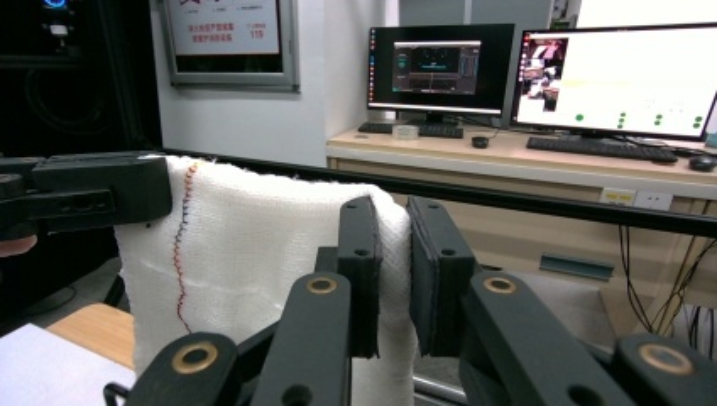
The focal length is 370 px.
> What's nearer the camera in this picture, the surface at column 401, row 235 or the surface at column 684, row 246?
surface at column 401, row 235
> How far away from the viewer does the surface at column 256, row 163 sit in centimetres? Round it. Digits only.
120
> Please report the distance between the lens and the surface at column 65, row 48. Give it in centimetres. Round it. Digits only.
124
> camera to the surface at column 550, row 26 distance pls
Give it in centimetres. Round it. Digits only.
153
> Which is farther away in this picture, the surface at column 153, row 379 or the surface at column 523, row 178?
surface at column 523, row 178
